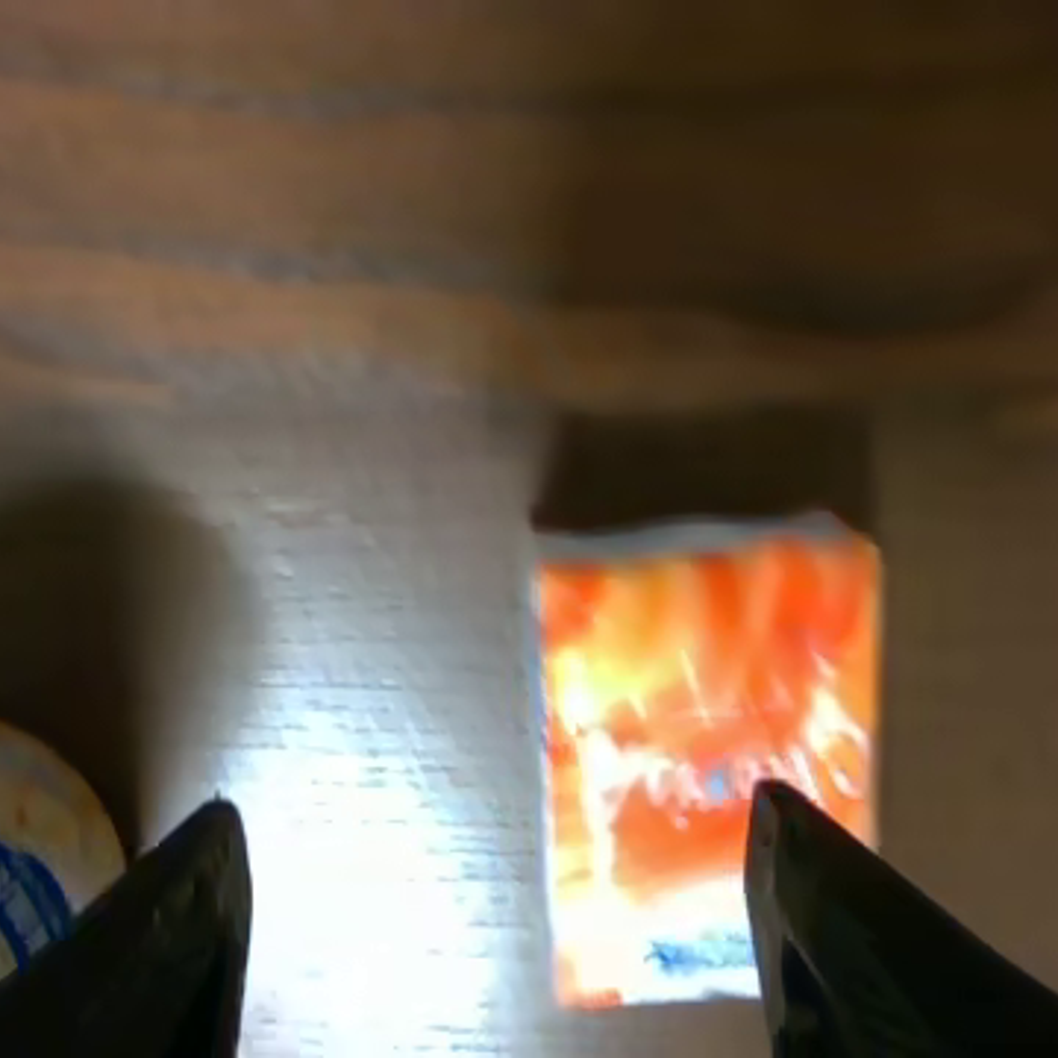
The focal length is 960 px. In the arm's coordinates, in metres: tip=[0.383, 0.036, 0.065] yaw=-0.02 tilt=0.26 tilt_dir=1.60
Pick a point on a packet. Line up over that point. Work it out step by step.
Packet: at (706, 618)
Going straight down, the gripper lands at: (484, 650)
Gap right in the picture: about 0.032 m
Gap up in the picture: about 0.015 m
Picture right, in the arm's axes = (cos(yaw), sin(yaw)) = (cos(-0.02), sin(-0.02)) = (1.000, -0.020)
Picture up, in the arm's axes = (-sin(yaw), cos(yaw)) = (0.020, 1.000)
Move = gap right * picture right + gap up * picture up = 0.032 * (1.000, -0.020) + 0.015 * (0.020, 1.000) = (0.032, 0.014) m
New position = tip + move = (0.383, 0.036) + (0.032, 0.014) = (0.415, 0.050) m
Length of the move = sqrt(0.032^2 + 0.014^2) = 0.035 m
Lined up before moving (within 0.02 m)? 0.035 >= 0.02, so no
